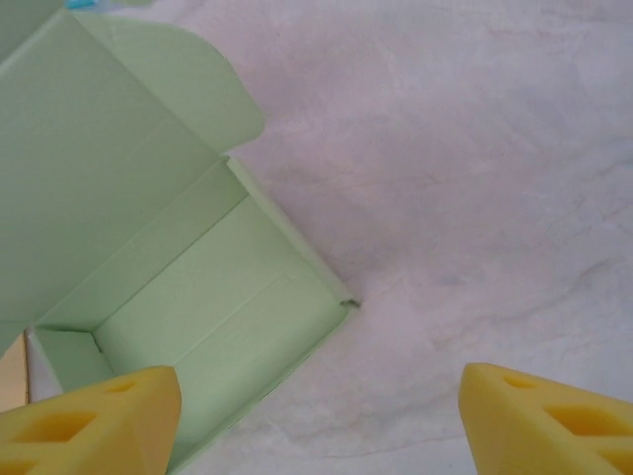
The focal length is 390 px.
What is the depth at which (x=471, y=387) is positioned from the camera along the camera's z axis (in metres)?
0.087

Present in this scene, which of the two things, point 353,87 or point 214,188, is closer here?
point 214,188

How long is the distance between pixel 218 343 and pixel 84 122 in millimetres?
139

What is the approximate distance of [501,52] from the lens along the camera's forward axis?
0.240 m

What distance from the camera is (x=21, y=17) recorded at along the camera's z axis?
0.383 ft

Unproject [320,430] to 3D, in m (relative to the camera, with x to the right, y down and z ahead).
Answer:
(0.005, 0.100, 0.201)

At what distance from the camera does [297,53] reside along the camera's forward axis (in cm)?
28.3

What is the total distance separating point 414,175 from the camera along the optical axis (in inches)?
9.07

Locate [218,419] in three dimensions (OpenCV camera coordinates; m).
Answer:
(-0.053, 0.101, 0.217)

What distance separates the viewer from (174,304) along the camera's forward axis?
24.6 cm

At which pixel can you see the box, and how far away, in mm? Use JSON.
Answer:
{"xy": [187, 297], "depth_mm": 246}

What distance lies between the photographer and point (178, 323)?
0.242 meters

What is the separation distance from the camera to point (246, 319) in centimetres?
23.1

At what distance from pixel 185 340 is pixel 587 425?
0.694ft

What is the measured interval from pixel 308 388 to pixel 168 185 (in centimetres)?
13.1

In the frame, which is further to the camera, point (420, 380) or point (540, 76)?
point (540, 76)

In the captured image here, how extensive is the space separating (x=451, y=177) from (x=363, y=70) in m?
0.099

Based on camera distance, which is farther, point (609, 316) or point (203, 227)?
point (203, 227)
